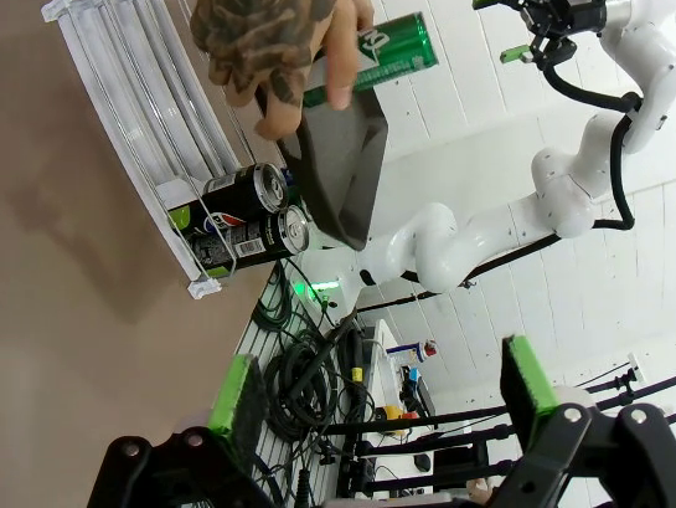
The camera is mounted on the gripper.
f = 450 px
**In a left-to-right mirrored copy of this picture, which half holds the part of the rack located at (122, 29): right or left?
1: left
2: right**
2

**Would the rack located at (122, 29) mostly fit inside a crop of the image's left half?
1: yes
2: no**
1

